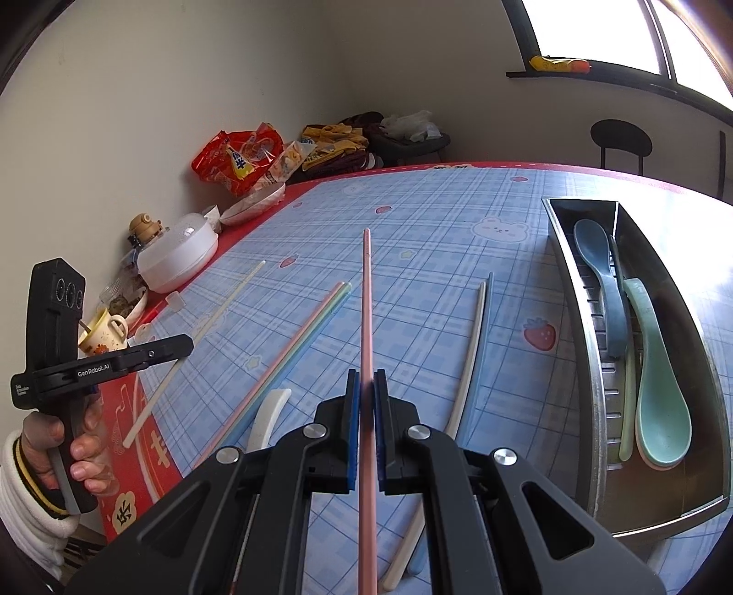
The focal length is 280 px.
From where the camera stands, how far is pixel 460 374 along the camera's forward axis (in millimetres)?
171

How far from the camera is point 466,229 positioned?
11.69 inches

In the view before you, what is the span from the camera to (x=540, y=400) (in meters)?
0.136

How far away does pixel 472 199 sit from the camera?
1.147ft

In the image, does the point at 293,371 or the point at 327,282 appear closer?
the point at 293,371

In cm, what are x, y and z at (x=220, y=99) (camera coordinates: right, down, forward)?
(-49.5, -70.6, 68.0)

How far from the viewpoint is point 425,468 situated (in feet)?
0.217

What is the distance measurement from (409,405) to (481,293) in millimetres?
144

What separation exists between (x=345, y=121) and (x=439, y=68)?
0.483 metres

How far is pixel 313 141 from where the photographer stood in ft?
3.166

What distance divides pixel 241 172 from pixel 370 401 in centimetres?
77.5

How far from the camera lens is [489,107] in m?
0.860

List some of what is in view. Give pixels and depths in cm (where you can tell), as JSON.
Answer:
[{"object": "small mug", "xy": [103, 330]}, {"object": "pink chopstick", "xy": [367, 302]}, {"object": "mint spoon", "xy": [660, 394]}, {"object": "long metal tray", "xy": [573, 293]}, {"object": "white spoon", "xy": [270, 412], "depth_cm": 17.4}, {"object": "blue spoon", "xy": [600, 266], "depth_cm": 16.9}]

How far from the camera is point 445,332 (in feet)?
0.659

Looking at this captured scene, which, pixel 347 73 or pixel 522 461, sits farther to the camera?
pixel 347 73

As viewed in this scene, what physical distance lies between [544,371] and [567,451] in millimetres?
55

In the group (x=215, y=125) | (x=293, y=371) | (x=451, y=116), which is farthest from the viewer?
(x=451, y=116)

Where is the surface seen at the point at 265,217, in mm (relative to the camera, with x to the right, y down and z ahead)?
(-234, -207, 617)
